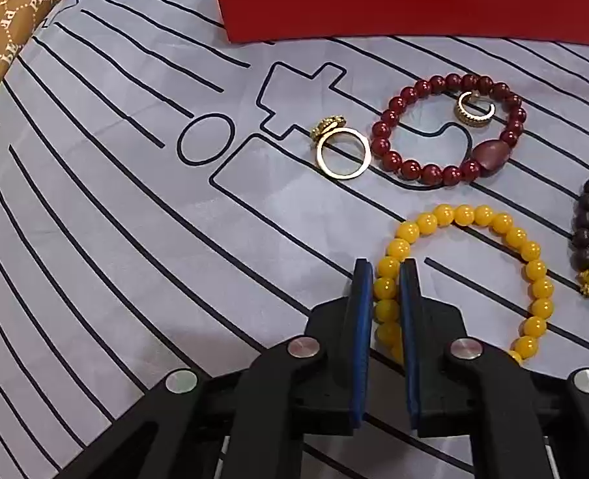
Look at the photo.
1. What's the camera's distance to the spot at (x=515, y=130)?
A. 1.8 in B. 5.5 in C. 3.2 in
B.
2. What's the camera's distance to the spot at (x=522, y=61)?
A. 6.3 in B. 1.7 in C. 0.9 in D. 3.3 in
A.
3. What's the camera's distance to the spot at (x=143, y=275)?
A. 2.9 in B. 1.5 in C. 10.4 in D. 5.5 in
D.
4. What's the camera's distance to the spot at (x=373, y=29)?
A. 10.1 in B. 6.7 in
B.
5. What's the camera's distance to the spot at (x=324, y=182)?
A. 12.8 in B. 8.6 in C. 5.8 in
C.
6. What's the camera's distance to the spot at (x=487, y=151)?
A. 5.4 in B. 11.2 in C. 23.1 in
A.
